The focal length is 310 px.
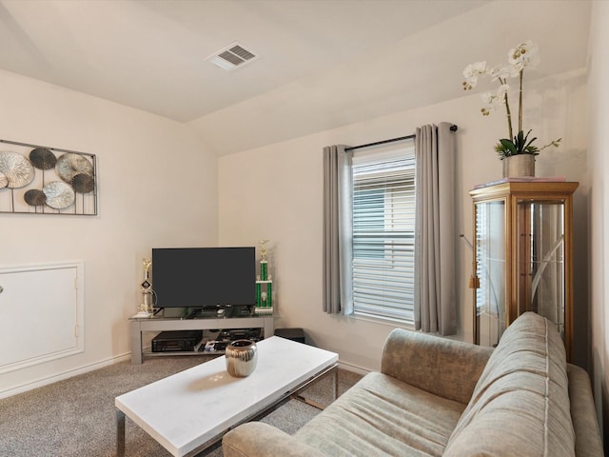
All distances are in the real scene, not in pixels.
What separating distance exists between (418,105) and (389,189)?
0.73 meters

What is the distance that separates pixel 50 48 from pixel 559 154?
11.6ft

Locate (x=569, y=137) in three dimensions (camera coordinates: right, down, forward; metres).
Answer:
(1.67, -0.57, 1.95)

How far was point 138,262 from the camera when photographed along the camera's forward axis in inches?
131

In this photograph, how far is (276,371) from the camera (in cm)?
179

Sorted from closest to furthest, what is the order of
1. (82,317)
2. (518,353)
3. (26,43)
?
(518,353) → (26,43) → (82,317)

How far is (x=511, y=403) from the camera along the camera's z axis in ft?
2.54

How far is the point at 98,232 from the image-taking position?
3018 millimetres

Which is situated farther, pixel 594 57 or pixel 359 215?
pixel 359 215

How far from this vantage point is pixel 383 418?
4.69ft

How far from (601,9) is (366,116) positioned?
5.58 ft

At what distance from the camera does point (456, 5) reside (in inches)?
70.4

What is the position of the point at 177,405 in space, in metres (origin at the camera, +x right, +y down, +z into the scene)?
(-0.60, 0.84, 1.47)

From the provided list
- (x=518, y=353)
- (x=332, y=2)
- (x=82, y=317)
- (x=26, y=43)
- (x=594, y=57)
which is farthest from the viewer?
(x=82, y=317)

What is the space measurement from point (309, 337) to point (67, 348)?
7.36 ft

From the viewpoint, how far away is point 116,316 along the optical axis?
3.14 meters

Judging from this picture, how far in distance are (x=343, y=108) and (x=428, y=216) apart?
1.24 m

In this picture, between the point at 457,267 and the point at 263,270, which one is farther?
the point at 263,270

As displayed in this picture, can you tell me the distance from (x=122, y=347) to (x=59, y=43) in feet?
8.89

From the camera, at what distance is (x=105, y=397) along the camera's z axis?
2.45 m

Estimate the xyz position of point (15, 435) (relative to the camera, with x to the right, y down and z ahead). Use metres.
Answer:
(-1.86, 1.33, 1.99)

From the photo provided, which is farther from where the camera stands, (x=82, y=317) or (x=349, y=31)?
(x=82, y=317)

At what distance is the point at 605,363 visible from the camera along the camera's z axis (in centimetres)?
109
